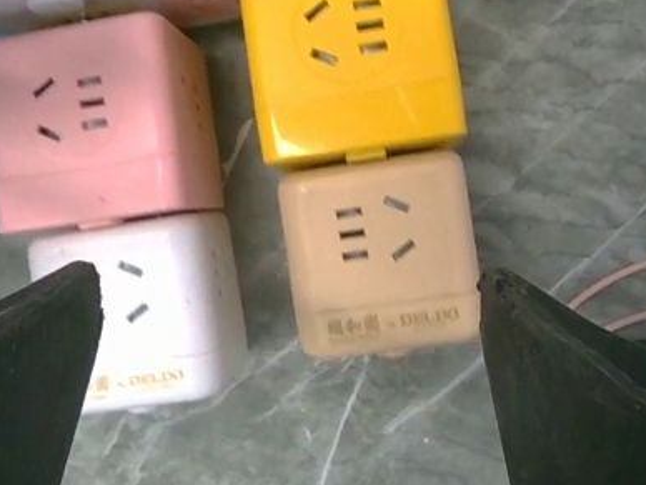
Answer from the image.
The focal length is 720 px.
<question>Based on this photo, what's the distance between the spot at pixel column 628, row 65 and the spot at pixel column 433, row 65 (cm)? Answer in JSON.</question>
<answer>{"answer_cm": 9.7}</answer>
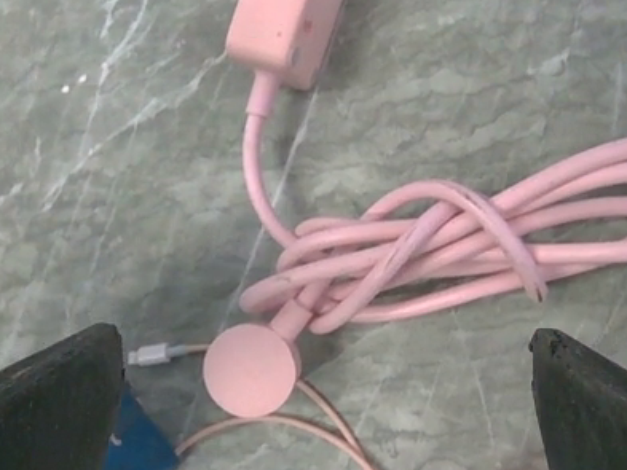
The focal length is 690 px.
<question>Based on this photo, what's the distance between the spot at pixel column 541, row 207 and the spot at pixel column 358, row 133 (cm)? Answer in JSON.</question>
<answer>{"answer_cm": 9.2}</answer>
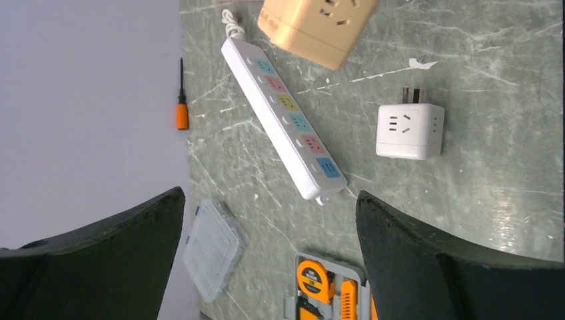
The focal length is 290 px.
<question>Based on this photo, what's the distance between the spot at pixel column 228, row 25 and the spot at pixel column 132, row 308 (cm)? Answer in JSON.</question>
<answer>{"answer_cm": 51.4}</answer>
